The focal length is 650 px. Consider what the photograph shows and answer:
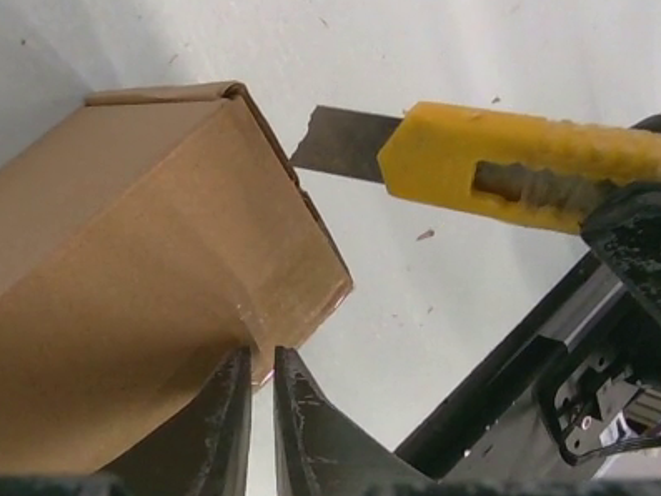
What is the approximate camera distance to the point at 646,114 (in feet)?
1.436

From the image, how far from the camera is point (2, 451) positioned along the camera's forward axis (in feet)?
0.389

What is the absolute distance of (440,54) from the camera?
0.315 m

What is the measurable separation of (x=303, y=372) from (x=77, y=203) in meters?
0.060

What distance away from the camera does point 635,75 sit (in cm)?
42.0

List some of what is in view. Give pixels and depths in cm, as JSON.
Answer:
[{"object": "box", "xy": [59, 315], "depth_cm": 12.1}, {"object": "knife", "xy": [508, 173], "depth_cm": 11.9}]

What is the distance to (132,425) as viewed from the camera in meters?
0.137

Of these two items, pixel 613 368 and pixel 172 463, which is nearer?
pixel 172 463

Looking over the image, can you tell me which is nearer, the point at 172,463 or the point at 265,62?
the point at 172,463

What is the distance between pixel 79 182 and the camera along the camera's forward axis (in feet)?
0.483

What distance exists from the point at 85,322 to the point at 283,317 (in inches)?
1.88

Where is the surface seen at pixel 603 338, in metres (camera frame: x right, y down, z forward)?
(0.175, 0.059, 0.437)

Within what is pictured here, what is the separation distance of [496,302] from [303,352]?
13.4 cm

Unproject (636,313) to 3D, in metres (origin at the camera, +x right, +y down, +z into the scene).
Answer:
(0.200, 0.044, 0.445)

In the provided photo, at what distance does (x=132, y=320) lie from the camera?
0.130 m

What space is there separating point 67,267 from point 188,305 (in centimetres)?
2.8

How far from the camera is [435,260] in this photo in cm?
33.9

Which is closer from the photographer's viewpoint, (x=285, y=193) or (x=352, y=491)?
(x=352, y=491)
